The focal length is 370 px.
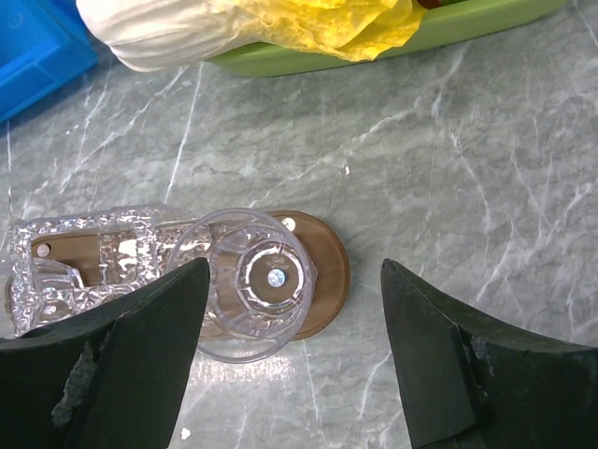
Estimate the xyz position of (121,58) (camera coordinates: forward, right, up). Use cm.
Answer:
(23.2, -11.7, 10.5)

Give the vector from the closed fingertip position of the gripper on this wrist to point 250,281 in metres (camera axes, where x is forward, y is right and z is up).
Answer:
(0.135, -0.037, -0.027)

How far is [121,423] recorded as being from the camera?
8.2 centimetres

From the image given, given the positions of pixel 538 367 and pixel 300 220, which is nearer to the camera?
pixel 538 367

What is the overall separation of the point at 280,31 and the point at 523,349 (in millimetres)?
199

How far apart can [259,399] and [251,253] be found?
0.126 m

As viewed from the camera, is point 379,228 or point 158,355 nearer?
point 158,355

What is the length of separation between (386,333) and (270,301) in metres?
0.097

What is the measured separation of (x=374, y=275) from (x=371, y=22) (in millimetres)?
184

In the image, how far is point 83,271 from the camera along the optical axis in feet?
1.030

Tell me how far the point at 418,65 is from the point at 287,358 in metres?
0.271

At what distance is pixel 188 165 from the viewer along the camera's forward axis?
33.8 cm

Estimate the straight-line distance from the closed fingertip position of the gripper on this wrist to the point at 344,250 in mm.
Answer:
139

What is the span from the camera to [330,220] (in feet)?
1.021

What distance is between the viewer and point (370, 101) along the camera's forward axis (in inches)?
12.45

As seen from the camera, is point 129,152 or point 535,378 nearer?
point 535,378

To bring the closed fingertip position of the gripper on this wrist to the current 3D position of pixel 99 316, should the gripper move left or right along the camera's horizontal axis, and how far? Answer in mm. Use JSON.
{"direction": "left", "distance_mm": 44}

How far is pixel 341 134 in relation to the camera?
31.7 centimetres

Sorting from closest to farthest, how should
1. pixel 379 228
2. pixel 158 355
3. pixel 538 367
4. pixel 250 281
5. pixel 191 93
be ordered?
pixel 538 367 < pixel 158 355 < pixel 250 281 < pixel 379 228 < pixel 191 93

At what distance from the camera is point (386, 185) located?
30.7 centimetres

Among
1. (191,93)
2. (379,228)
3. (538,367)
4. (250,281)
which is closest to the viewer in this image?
(538,367)

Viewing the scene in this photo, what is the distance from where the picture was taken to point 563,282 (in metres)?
0.278

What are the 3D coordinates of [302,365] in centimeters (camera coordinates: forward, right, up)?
(30.3, -0.3, -11.8)

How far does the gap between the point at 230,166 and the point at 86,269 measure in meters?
0.152

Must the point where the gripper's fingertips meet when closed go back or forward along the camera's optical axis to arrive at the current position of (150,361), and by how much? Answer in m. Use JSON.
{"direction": "back", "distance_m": 0.053}

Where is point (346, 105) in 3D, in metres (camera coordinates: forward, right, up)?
(0.319, 0.035, 0.102)

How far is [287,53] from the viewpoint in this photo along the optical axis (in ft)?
0.861
